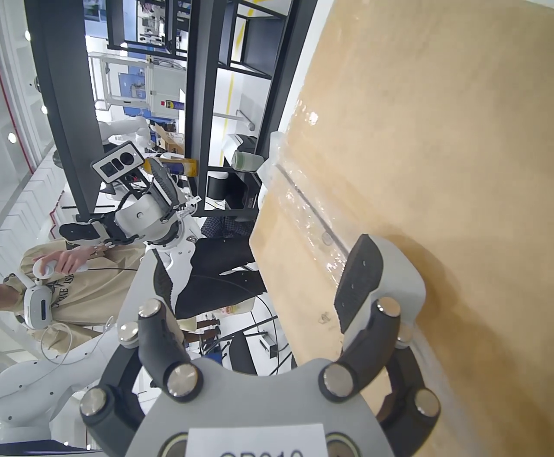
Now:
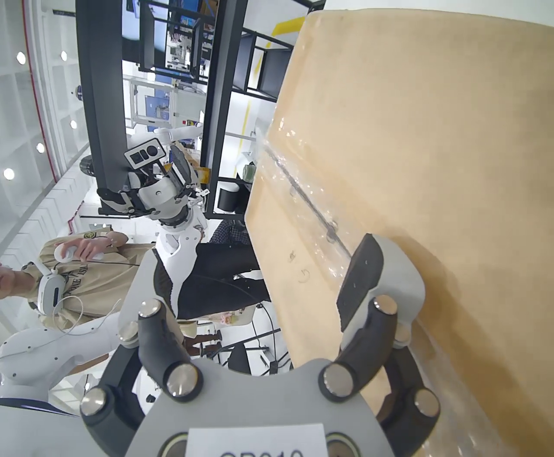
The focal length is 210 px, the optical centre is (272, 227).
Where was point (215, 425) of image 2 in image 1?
on the gripper
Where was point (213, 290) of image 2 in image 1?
[210, 288]
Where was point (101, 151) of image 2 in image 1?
[69, 153]
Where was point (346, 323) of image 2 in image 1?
on the gripper
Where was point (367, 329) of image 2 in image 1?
on the gripper
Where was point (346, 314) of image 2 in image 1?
on the gripper
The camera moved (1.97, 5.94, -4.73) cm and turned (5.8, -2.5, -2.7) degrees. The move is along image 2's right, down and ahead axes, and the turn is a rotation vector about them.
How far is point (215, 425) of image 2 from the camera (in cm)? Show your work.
Match in image 1: it moves with the camera, so can't triangulate
Depth ~ 5.4 cm
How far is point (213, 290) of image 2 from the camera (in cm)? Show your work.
Match in image 1: (210, 288)
Lens distortion: small
With the camera's turn undone = (210, 288) rotated by (-5.8, 2.5, 2.7) degrees = (215, 308)
Disparity in y = 308 - 290 = 18 px
Pixels from centre = 308 - 227 = 81 px
Depth = (focal length * move down - pixels from centre * move ahead) / disparity = (210 * 5.94 - 81 * (-4.73)) / 18 = (1247.4 - (-383.13)) / 18 = 1630.53 / 18 = 90.6 cm
